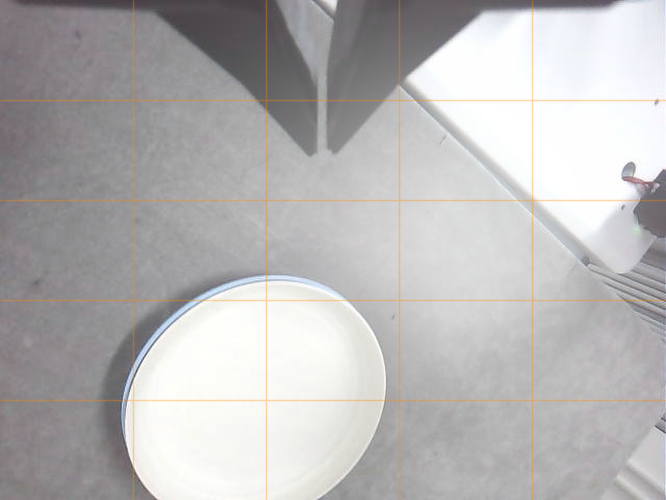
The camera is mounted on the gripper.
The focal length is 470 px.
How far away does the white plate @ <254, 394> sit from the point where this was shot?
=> Around 38.7 cm
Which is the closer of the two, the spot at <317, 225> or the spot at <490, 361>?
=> The spot at <317, 225>
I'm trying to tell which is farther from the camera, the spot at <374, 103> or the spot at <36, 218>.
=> The spot at <36, 218>
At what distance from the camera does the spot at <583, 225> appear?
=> Around 47.4 cm
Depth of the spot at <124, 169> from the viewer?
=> Around 30.3 cm
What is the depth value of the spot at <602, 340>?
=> Around 54.9 cm
